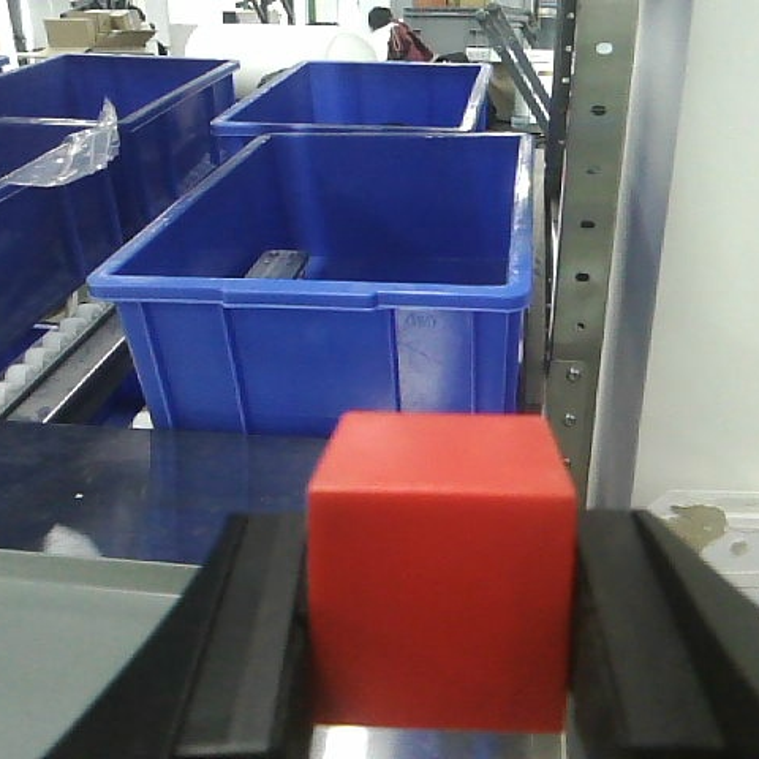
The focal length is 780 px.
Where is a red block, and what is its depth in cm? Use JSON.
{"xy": [443, 513], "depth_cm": 8.9}
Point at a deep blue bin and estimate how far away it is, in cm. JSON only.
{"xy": [323, 95], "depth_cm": 140.8}
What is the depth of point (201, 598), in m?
0.090
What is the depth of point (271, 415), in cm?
66.6
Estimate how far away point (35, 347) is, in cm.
86.3
